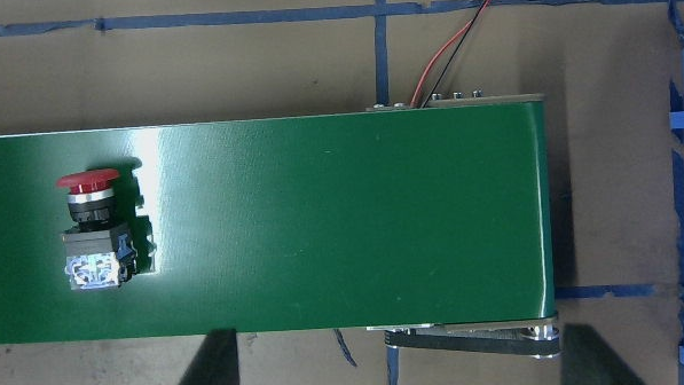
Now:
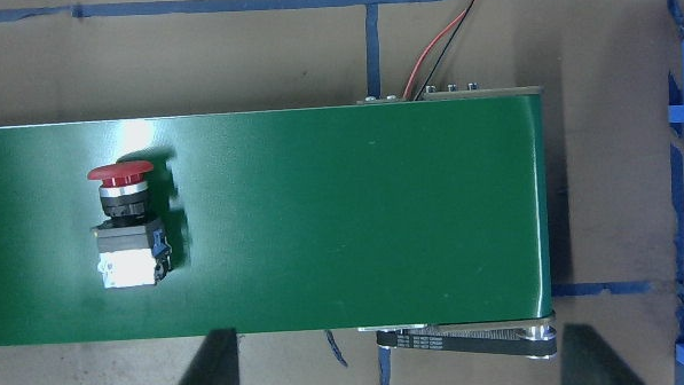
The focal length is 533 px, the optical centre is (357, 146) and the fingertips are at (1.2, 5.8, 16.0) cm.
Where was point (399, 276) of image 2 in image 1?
[404, 277]
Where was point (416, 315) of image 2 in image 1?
[419, 315]
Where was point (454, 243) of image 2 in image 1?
[458, 246]
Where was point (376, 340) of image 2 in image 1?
[384, 340]
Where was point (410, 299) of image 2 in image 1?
[413, 300]
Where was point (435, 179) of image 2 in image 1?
[441, 183]
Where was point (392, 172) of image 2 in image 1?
[398, 176]
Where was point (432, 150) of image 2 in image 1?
[438, 155]
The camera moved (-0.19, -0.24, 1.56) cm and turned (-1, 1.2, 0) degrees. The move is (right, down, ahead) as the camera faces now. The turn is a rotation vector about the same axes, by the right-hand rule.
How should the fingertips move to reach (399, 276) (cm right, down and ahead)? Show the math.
Match in image 1: (404, 277)
Lens distortion: small
Without the rotation = (404, 277) rotated by (1, -1.2, 0) degrees = (393, 267)
Parallax in y = 267 - 276 = -9 px, too small to triangulate
Depth by eye ≈ 35.9 cm
Right of the camera = (x - centre x) · depth / focal length = (399 - 357) · 35.9 / 533 = 2.8 cm
Down from the camera = (y - centre y) · depth / focal length = (276 - 146) · 35.9 / 533 = 8.8 cm
From the fingertips = (right, down, depth) - fingertips = (2.8, 8.8, 35.9) - (1.2, 5.8, 16.0) = (1.6, 3.0, 19.9) cm
Between the fingers? no
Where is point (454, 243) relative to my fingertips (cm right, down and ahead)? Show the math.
Match in image 1: (458, 246)
Lens distortion: small
Without the rotation = (458, 246) rotated by (1, -1.2, 0) degrees = (446, 236)
Parallax in x = 446 - 454 = -8 px, too small to triangulate
Depth by eye ≈ 35.8 cm
Right of the camera = (x - centre x) · depth / focal length = (454 - 357) · 35.8 / 533 = 6.5 cm
Down from the camera = (y - centre y) · depth / focal length = (243 - 146) · 35.8 / 533 = 6.5 cm
From the fingertips = (right, down, depth) - fingertips = (6.5, 6.5, 35.8) - (1.2, 5.8, 16.0) = (5.3, 0.7, 19.8) cm
Between the fingers? no
